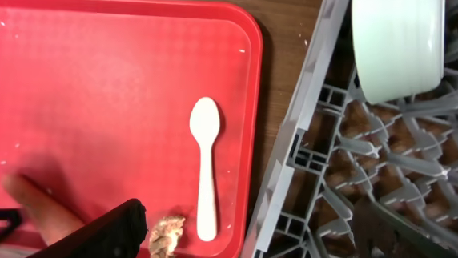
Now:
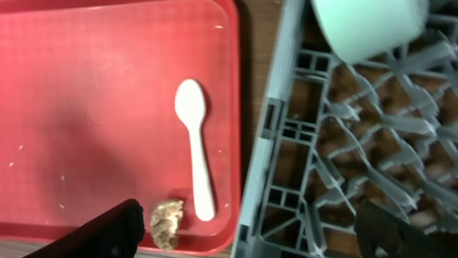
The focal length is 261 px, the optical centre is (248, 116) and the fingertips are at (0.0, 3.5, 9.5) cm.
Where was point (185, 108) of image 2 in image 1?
[199, 125]
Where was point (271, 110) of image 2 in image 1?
[296, 139]
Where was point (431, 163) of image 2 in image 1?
[428, 203]
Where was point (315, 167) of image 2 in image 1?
[323, 196]
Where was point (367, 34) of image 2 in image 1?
[397, 81]
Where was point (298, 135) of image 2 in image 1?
[309, 163]
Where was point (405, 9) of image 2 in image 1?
[435, 62]
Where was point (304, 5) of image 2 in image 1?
[335, 44]
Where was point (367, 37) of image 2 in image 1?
[395, 83]
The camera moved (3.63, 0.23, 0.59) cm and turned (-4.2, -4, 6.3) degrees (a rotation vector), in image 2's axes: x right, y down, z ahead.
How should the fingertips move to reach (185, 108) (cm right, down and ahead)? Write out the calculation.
Same point in image 1: (199, 125)
Lens distortion: small
Corrected for the turn = (199, 125) rotated by (4.2, 4, -6.3) degrees = (218, 110)
Disparity in x = 218 - 185 = 33 px
Pixels from centre = 218 - 248 = -30 px
Depth = (focal length * move right - pixels from centre * move ahead) / disparity = (261 * 3.63 - (-30) * 0.59) / 33 = (947.43 - (-17.7)) / 33 = 965.13 / 33 = 29.2 cm
Right of the camera = (x - centre x) * depth / focal length = (185 - 248) * 29.2 / 261 = -7.0 cm
Down from the camera = (y - centre y) * depth / focal length = (108 - 116) * 29.2 / 261 = -0.9 cm
From the fingertips = (right, down, depth) - fingertips = (-7.0, -0.9, 29.2) - (0.0, 3.5, 9.5) = (-7.0, -4.4, 19.7) cm
If I closed now, would that point be between the fingertips? no
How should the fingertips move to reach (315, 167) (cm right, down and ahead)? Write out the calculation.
Same point in image 1: (323, 196)
Lens distortion: small
Corrected for the turn = (323, 196) rotated by (4.2, 4, -6.3) degrees = (349, 167)
Disparity in x = 349 - 315 = 34 px
Pixels from centre = 349 - 248 = 101 px
Depth = (focal length * move right - pixels from centre * move ahead) / disparity = (261 * 3.63 - 101 * 0.59) / 34 = (947.43 - 59.59) / 34 = 887.84 / 34 = 26.1 cm
Right of the camera = (x - centre x) * depth / focal length = (315 - 248) * 26.1 / 261 = 6.7 cm
Down from the camera = (y - centre y) * depth / focal length = (167 - 116) * 26.1 / 261 = 5.1 cm
From the fingertips = (right, down, depth) - fingertips = (6.7, 5.1, 26.1) - (0.0, 3.5, 9.5) = (6.7, 1.6, 16.6) cm
If I closed now, would that point be between the fingertips? no
